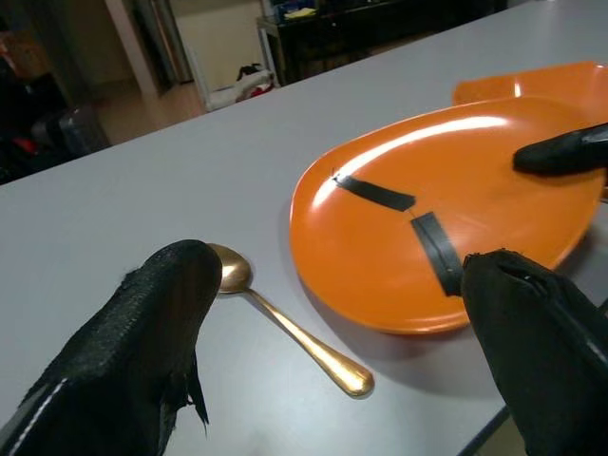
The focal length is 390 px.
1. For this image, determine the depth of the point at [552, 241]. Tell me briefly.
The distance from the camera to the point at [552, 241] is 22.5 centimetres.
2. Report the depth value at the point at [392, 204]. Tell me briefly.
The distance from the camera to the point at [392, 204] is 31.5 centimetres.
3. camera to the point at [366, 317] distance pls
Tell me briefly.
The camera sees the point at [366, 317] at a depth of 22.8 centimetres.
